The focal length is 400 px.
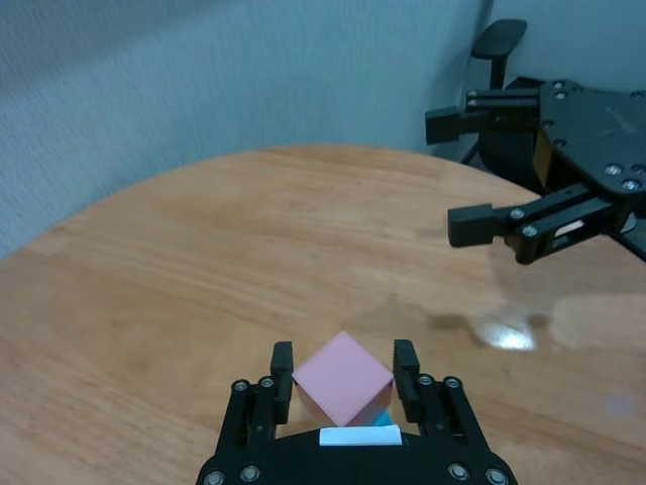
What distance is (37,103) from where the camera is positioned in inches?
13.27

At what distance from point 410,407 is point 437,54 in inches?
39.90

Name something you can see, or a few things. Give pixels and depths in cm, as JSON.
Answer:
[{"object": "pink block", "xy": [341, 378], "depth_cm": 15.2}]

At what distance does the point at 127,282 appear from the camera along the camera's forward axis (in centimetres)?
32.7

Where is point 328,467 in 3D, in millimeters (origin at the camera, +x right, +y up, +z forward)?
(3, -58, 104)

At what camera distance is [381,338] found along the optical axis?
10.62 inches

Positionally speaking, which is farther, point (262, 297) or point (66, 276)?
point (66, 276)

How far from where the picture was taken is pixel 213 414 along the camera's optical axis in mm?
246

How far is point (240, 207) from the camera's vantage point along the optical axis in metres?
0.38

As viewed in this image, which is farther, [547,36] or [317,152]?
[547,36]

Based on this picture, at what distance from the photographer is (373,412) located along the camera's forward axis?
0.16m

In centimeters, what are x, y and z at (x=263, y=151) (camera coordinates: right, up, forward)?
(-6.0, 10.5, 43.5)

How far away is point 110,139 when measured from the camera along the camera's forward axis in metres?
0.40

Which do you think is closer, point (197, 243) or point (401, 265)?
point (401, 265)

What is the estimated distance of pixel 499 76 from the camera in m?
1.05

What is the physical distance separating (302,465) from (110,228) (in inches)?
13.44

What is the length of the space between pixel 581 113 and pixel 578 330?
0.15m

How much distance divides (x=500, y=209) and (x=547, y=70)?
45.60 inches
